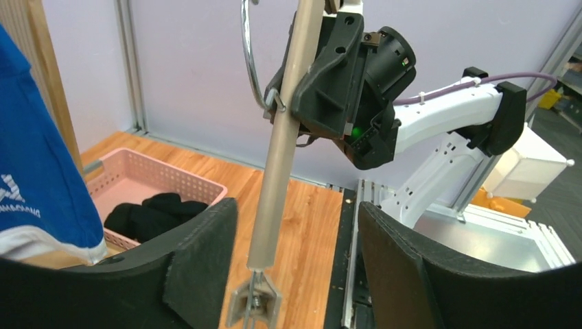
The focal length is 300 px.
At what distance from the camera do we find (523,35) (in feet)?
2.02

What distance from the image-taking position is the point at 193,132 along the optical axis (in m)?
0.95

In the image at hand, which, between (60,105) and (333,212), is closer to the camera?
(60,105)

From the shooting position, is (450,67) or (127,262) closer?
(127,262)

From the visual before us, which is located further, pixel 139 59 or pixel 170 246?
pixel 139 59

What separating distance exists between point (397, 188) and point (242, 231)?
1.603 feet

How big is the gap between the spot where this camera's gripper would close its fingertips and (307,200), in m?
0.65

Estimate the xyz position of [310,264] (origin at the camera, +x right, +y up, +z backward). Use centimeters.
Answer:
(3.0, -20.6, -62.5)

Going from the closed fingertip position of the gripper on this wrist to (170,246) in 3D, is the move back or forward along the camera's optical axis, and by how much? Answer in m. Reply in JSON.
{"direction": "back", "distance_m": 0.065}

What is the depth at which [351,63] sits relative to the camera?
23.5 centimetres

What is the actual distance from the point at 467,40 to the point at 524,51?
0.12 meters

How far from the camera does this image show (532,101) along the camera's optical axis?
1.951 feet

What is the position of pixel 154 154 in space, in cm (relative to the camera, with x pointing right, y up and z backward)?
(-39.9, 3.7, -83.2)

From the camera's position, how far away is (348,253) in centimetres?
67.0

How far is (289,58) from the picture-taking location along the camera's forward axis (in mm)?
183

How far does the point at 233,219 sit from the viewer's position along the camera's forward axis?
145 millimetres

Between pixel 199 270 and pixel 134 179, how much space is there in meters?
0.73

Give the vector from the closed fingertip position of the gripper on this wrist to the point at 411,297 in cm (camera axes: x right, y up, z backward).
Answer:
(3.1, -1.5, 7.3)

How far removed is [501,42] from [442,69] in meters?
0.12

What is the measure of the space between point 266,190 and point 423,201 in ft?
1.41

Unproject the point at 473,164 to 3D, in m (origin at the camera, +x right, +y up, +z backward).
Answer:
(0.293, 0.004, -0.484)

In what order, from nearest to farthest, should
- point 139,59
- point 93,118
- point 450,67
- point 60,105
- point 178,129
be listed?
point 60,105, point 450,67, point 93,118, point 139,59, point 178,129

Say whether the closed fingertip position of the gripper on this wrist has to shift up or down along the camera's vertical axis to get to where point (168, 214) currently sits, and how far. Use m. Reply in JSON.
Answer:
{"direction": "down", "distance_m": 0.077}

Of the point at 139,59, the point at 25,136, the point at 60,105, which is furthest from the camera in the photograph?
the point at 139,59

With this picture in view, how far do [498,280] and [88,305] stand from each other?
0.07 metres

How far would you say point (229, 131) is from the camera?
92.1 centimetres

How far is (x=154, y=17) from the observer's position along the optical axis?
30.66 inches
